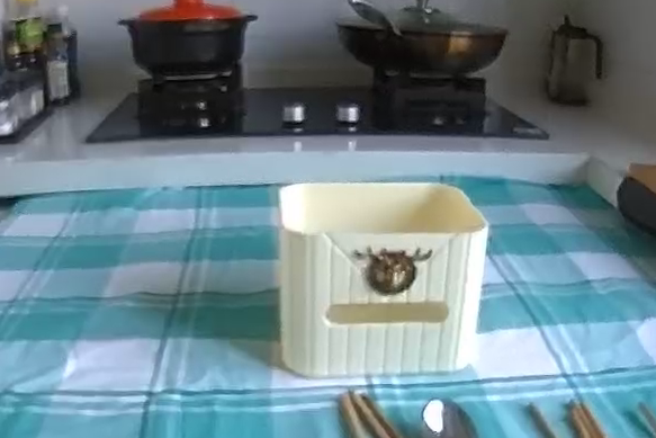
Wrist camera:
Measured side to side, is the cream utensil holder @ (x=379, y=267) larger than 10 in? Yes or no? No
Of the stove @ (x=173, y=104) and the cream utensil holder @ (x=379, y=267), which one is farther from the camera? stove
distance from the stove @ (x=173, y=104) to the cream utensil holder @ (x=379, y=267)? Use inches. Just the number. 30.0
